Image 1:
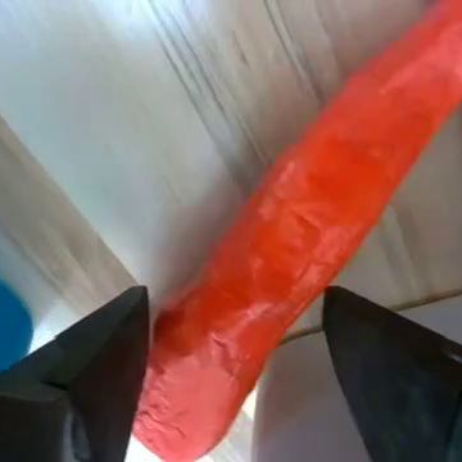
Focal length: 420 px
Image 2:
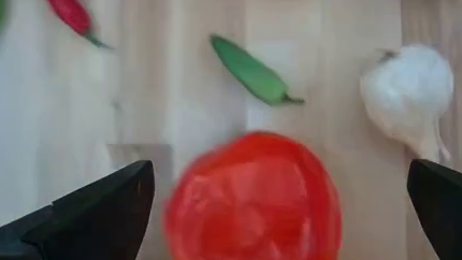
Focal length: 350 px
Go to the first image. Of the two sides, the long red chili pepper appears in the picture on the right.
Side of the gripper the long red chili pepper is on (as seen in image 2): left
